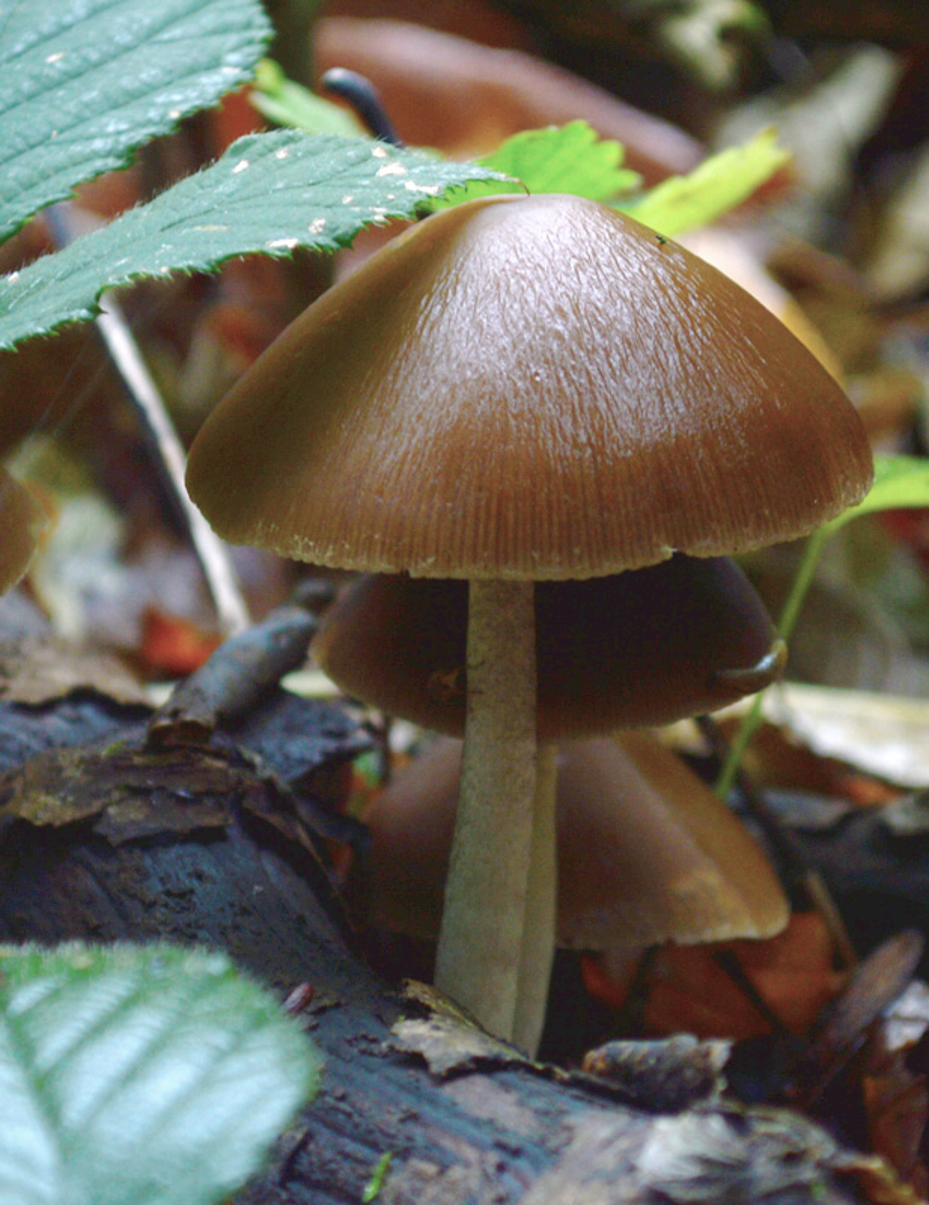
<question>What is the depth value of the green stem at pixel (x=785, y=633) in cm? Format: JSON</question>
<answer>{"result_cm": 12.8}</answer>
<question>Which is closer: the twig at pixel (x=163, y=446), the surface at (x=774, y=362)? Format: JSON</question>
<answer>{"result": "surface at (x=774, y=362)"}</answer>
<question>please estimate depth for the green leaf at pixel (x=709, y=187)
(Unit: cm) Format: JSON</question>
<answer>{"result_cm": 11.8}</answer>
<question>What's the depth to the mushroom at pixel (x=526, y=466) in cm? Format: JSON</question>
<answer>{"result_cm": 9.1}</answer>
